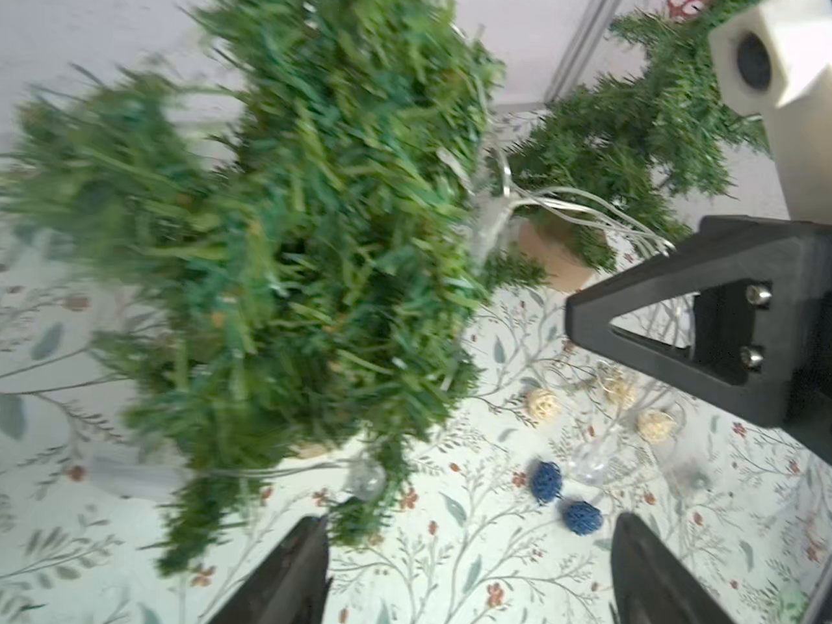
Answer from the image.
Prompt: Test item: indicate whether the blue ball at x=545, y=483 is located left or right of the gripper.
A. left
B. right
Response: B. right

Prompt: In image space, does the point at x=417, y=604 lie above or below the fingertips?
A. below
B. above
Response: A. below

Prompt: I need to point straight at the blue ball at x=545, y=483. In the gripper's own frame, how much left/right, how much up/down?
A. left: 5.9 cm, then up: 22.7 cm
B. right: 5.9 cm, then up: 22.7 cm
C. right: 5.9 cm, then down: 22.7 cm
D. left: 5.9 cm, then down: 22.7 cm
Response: C. right: 5.9 cm, then down: 22.7 cm

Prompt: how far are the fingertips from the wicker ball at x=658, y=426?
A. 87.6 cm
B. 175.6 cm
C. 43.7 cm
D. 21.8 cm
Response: C. 43.7 cm

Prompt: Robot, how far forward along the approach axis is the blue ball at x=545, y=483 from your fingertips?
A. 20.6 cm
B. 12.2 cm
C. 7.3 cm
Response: A. 20.6 cm

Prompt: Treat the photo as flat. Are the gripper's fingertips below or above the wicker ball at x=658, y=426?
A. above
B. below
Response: B. below

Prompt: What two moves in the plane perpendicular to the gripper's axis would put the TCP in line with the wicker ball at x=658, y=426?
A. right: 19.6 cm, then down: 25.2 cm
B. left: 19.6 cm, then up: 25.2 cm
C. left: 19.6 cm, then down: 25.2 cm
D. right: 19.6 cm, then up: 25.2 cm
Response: A. right: 19.6 cm, then down: 25.2 cm

